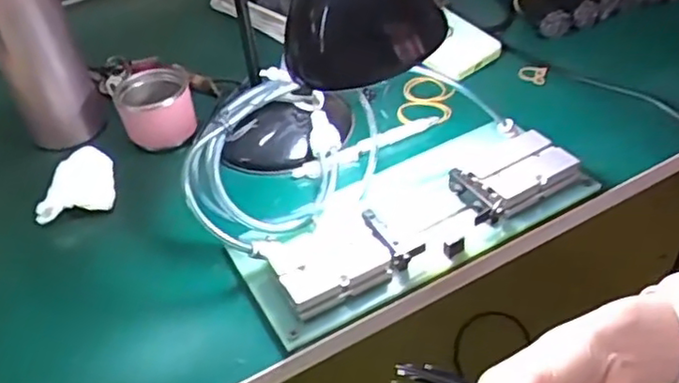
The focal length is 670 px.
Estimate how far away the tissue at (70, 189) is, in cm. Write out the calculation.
Edges: (37, 203), (114, 203)
Physical size ≈ 6.9 cm
Size in the image = 114 - 37 = 77 px
Distance = focal length × physical size / size in the image = 670 × 6.9 / 77 = 60.0 cm
